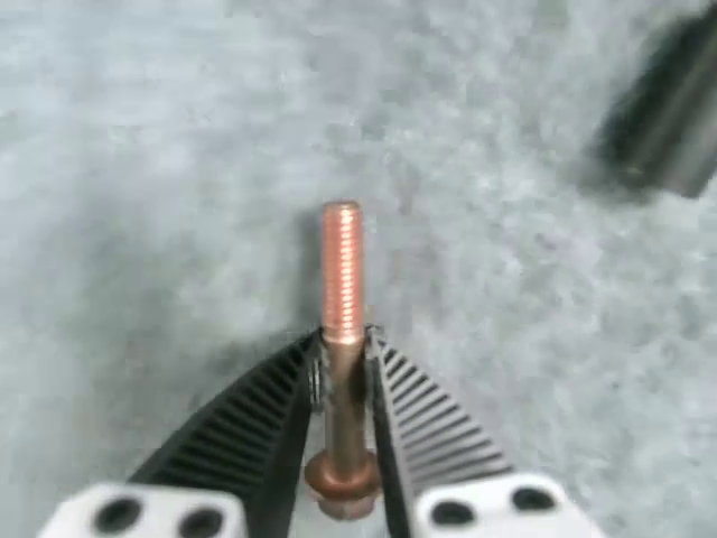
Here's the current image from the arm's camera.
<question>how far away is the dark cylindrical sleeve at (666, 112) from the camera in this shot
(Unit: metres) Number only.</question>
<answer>0.114</answer>
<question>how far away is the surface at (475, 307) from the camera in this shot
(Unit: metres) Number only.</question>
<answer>0.146</answer>
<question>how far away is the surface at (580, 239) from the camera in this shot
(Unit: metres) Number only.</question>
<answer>0.136</answer>
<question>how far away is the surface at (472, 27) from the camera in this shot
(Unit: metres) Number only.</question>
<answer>0.123</answer>
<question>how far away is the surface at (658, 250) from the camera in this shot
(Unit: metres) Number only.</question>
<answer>0.135</answer>
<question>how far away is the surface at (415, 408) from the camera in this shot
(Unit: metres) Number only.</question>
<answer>0.098</answer>
